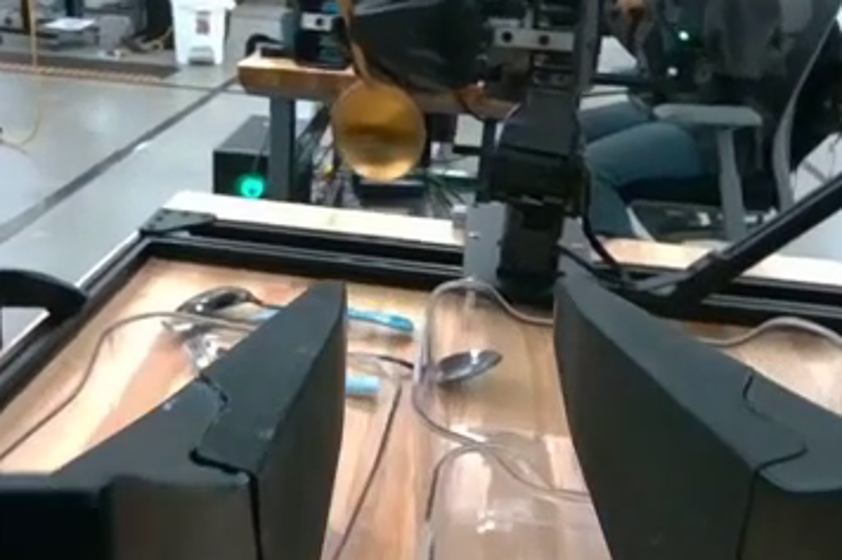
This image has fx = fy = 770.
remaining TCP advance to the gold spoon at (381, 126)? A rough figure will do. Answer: About 11 in.
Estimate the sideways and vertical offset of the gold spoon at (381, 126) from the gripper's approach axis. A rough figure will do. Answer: 1 in to the left; 2 in down.
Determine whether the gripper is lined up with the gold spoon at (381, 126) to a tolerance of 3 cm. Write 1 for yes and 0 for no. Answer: 0
